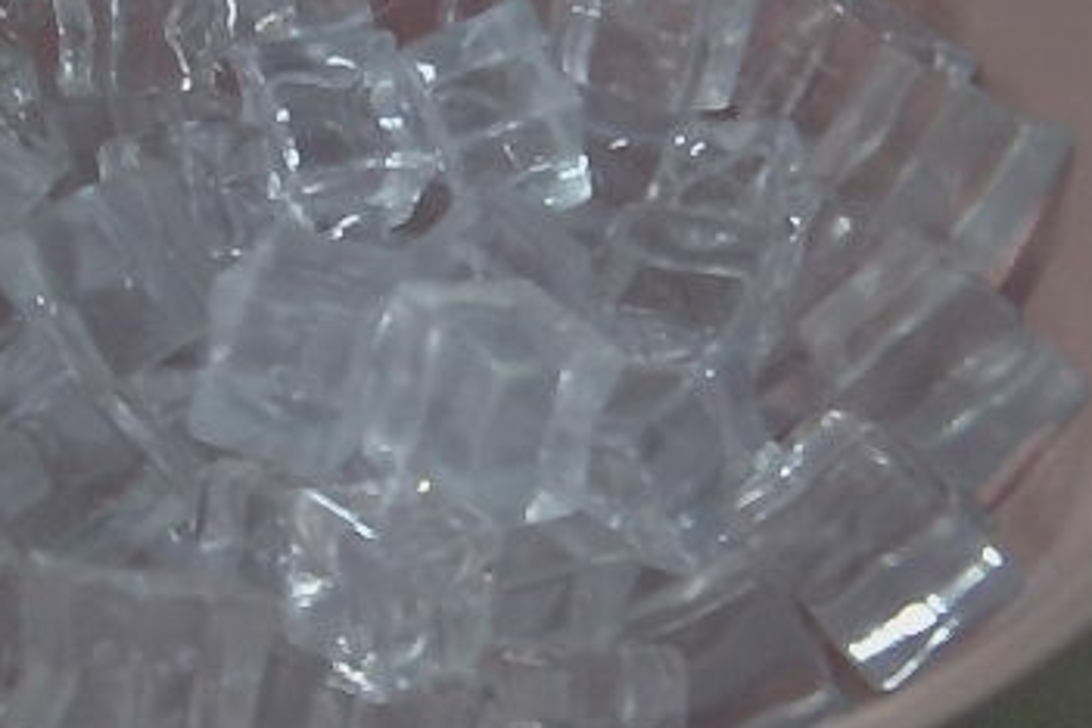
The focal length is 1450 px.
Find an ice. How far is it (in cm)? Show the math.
Pixel: (505, 104)
Edges: (439, 143), (577, 88)
Apparent size = sqrt((577 - 439)^2 + (143 - 88)^2) = 149 px
Physical size ≈ 2.2 cm
Depth = focal length * physical size / apparent size = 1450 * 2.2 / 149 = 21.4 cm
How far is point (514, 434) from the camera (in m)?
0.17
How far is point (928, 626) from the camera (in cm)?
15.8
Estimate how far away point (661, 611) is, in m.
0.17
